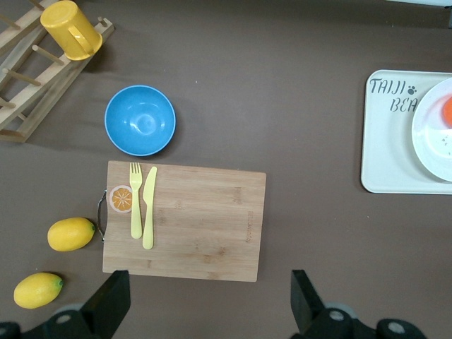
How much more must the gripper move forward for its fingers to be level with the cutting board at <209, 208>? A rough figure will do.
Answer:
16 inches
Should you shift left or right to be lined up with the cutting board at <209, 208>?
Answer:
Left
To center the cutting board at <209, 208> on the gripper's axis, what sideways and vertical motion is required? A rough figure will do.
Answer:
Left 1 inch; down 2 inches
